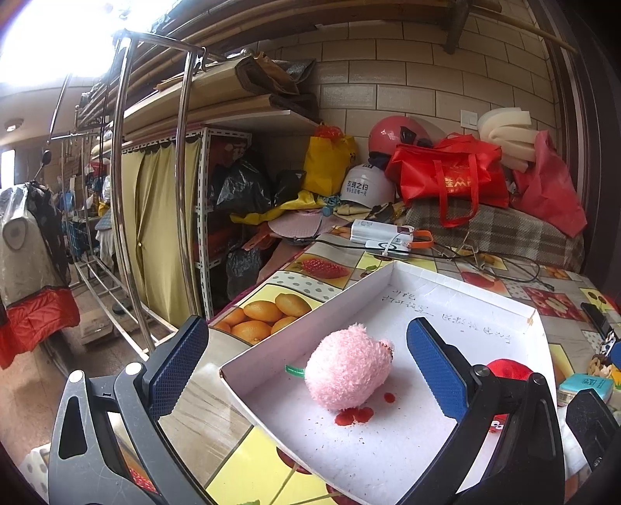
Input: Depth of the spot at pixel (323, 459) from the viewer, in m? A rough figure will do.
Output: 0.12
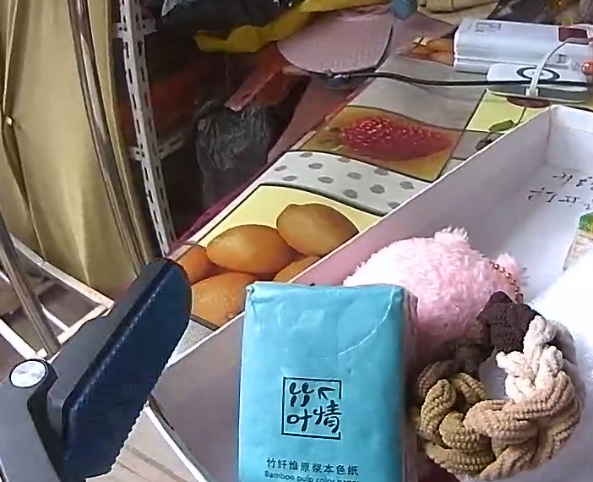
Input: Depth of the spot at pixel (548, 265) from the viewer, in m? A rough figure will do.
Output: 0.24
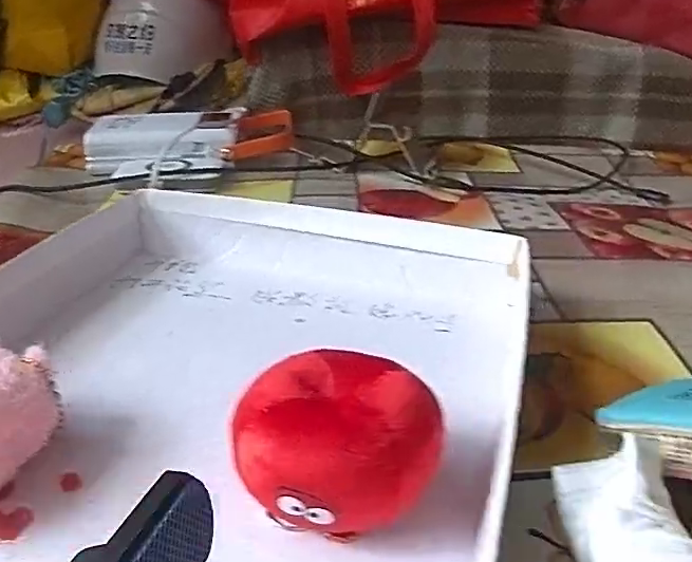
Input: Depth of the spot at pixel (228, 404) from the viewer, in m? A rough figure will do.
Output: 0.27
